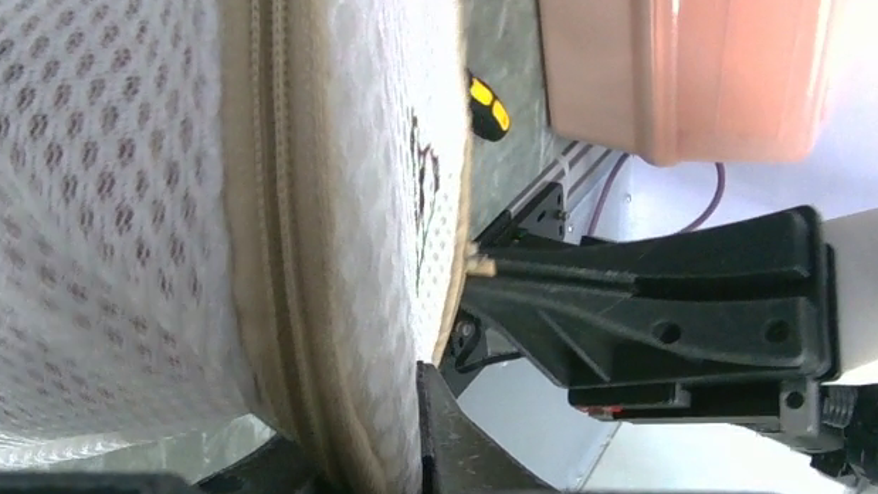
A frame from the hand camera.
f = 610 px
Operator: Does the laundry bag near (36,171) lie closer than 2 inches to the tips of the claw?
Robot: No
